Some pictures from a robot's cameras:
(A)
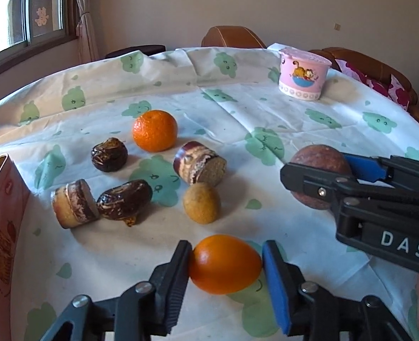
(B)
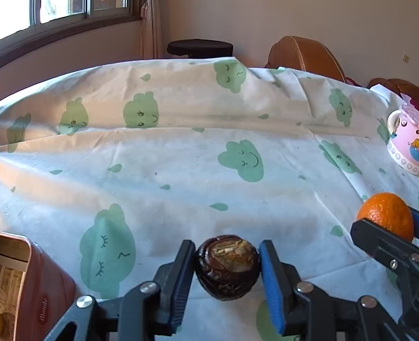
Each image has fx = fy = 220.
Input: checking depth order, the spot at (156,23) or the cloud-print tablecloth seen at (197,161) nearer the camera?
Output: Should be the cloud-print tablecloth seen at (197,161).
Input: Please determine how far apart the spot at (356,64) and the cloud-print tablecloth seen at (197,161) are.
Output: About 256.7 cm.
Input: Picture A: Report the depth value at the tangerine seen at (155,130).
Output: The depth is 20.0 cm.
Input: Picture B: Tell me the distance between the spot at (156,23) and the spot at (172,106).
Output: I'd say 210.3 cm.
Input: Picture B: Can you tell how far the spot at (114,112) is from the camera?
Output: 23.8 cm, roughly.
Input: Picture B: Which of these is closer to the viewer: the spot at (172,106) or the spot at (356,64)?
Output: The spot at (172,106) is closer to the camera.
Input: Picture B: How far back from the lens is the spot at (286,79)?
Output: The spot at (286,79) sits about 28.3 cm away.
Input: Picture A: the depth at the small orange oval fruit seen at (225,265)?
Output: The depth is 9.5 cm.
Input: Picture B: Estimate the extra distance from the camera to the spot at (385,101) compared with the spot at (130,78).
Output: Roughly 6.2 cm.
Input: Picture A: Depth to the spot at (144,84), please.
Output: Somewhere near 33.8 cm.
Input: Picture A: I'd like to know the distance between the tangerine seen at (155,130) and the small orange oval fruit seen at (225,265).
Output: About 14.6 cm, straight-line.
